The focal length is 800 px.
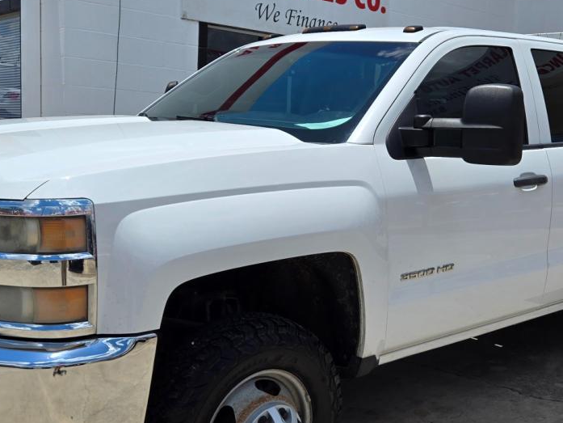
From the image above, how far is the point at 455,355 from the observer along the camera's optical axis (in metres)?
5.32

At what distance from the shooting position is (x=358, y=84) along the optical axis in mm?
3566

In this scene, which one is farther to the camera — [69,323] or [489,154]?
[489,154]

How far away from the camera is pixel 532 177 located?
386 centimetres

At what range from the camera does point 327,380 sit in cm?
310

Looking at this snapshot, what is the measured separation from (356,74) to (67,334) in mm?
1836

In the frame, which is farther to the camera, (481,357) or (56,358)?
(481,357)

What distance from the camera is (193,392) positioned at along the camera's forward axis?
8.81 feet

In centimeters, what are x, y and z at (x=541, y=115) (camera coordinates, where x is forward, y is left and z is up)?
(409, -135, 50)

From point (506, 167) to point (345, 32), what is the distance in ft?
3.61

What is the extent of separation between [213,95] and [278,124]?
758mm

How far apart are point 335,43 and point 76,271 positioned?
205 centimetres

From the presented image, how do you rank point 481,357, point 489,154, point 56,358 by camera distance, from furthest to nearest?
point 481,357, point 489,154, point 56,358

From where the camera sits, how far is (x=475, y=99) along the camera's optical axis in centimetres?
307

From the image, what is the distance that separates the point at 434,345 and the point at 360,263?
789 millimetres

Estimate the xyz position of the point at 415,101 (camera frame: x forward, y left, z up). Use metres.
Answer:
(3.49, -0.59, 0.48)

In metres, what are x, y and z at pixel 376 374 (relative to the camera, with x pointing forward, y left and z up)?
(4.96, -0.59, -1.01)

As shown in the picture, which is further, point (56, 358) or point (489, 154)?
point (489, 154)

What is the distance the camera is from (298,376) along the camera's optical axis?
3.01 metres

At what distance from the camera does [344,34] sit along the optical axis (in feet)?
13.5

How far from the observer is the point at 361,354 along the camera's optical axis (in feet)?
10.7

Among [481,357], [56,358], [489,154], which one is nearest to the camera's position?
[56,358]

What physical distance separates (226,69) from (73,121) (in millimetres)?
1046
